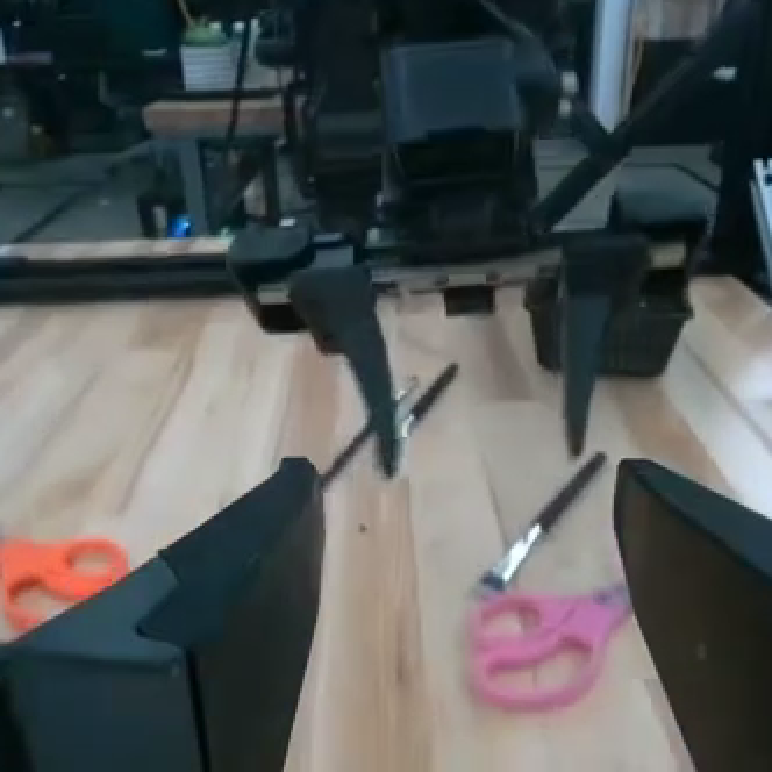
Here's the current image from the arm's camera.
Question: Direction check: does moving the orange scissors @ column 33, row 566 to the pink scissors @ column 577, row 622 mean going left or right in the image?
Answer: right

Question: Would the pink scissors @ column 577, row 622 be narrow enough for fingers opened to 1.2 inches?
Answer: no

